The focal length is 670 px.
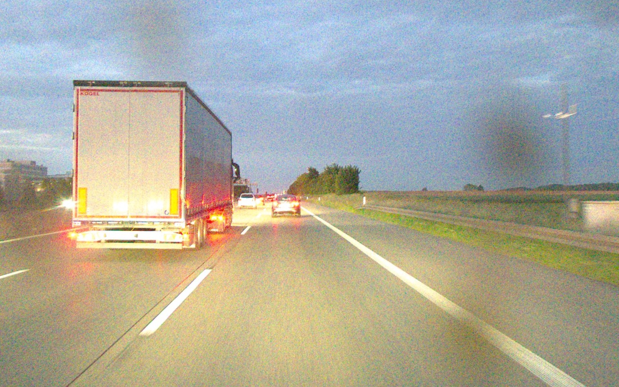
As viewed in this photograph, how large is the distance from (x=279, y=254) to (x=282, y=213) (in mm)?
23955

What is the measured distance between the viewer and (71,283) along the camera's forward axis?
38.3ft

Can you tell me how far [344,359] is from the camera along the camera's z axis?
640 centimetres

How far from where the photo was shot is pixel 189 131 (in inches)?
609

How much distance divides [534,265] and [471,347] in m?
8.58

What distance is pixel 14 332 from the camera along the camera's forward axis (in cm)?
750

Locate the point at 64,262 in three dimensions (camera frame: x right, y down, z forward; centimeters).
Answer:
(-563, 150, 1523)

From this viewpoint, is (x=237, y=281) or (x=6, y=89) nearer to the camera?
(x=237, y=281)

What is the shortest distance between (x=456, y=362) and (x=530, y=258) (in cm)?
1076

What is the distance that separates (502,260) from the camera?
15931mm

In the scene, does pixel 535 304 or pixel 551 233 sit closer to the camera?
pixel 535 304

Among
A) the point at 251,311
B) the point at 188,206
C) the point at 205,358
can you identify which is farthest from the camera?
the point at 188,206

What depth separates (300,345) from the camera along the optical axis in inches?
274

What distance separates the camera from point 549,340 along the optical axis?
7.25 m

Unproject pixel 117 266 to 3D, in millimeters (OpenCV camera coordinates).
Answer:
(-4120, 1487, 14235)

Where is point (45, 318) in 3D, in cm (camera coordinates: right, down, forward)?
(-331, 149, 832)

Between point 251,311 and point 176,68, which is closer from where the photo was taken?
point 251,311

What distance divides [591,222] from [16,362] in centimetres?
1531

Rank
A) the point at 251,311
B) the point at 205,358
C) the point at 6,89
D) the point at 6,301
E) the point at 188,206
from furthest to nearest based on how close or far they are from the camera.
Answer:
the point at 188,206 > the point at 6,89 > the point at 6,301 > the point at 251,311 > the point at 205,358

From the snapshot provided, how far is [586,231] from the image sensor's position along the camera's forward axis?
637 inches

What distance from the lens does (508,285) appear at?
1169cm

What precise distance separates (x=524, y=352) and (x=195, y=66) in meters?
9.41

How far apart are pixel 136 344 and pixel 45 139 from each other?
26.0 feet
